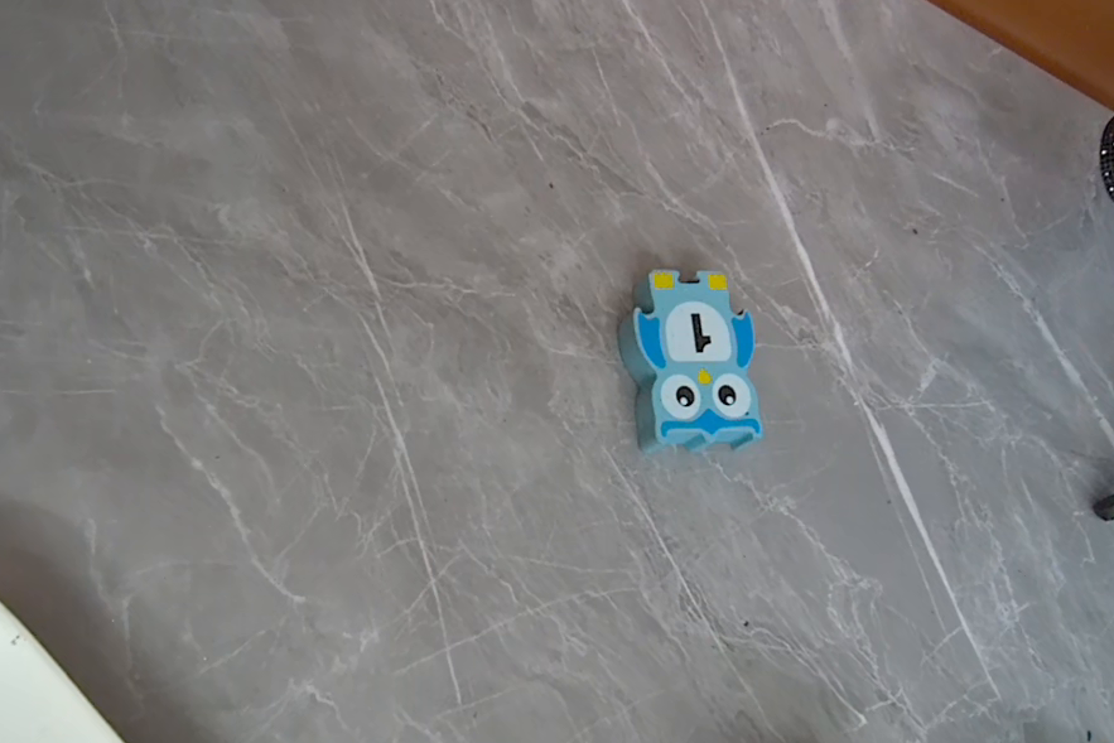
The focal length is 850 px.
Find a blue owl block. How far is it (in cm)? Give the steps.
Location: (686, 346)
Opposite edges: (680, 273), (696, 448)
Span in pixels = sqrt((696 - 680)**2 + (448 - 273)**2) = 176 px
Physical span ~ 6.9 cm
Distance from the camera = focal length * physical span / span in pixels = 850 * 6.9 / 176 = 33.3 cm
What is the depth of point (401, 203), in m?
0.349
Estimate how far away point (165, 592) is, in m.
0.291
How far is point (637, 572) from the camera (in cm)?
33.8
